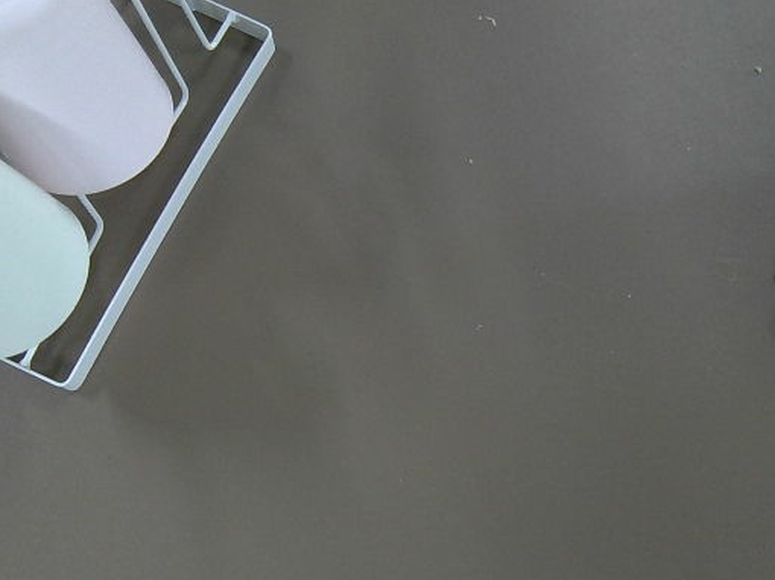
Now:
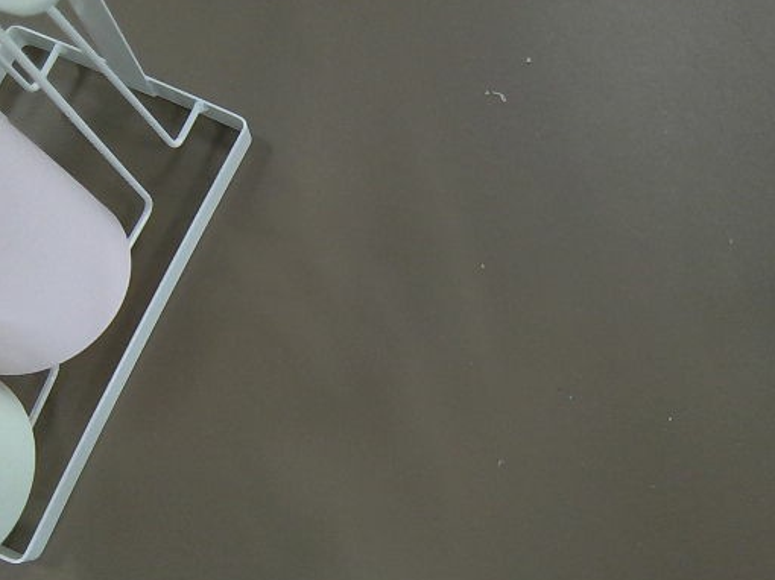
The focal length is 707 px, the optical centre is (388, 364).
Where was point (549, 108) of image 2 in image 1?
[534, 32]
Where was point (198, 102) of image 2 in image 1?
[230, 13]
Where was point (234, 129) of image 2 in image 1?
[260, 39]
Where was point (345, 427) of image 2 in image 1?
[346, 290]
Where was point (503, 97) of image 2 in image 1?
[494, 22]
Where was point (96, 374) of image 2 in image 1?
[136, 234]
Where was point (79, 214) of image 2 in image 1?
[137, 57]
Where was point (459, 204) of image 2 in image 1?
[453, 108]
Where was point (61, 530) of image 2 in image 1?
[98, 365]
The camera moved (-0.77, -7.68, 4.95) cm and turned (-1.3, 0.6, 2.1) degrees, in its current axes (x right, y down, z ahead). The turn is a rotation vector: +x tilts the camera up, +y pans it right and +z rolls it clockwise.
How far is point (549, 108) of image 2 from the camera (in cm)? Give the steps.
In image 1: (534, 32)
Lens distortion: small
Without the rotation = (534, 32) rotated by (1.3, -0.6, -2.1) degrees = (515, 8)
Parallax in y = 8 − 108 = -100 px
Pixels from centre = 8 − 364 = -356 px
Depth = (focal length × move down − pixels from centre × move ahead) / parallax = (707 × (-7.68) − (-356) × 4.95) / (-100) = (-5429.76 − (-1762.2)) / (-100) = -3667.56 / (-100) = 36.7 cm
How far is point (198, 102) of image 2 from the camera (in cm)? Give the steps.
In image 1: (230, 13)
Lens distortion: small
Without the rotation = (230, 13) rotated by (1.3, -0.6, -2.1) degrees = (207, -2)
Parallax in y = -2 − 102 = -104 px
Pixels from centre = -2 − 364 = -366 px
Depth = (focal length × move down − pixels from centre × move ahead) / parallax = (707 × (-7.68) − (-366) × 4.95) / (-104) = (-5429.76 − (-1811.7)) / (-104) = -3618.06 / (-104) = 34.8 cm
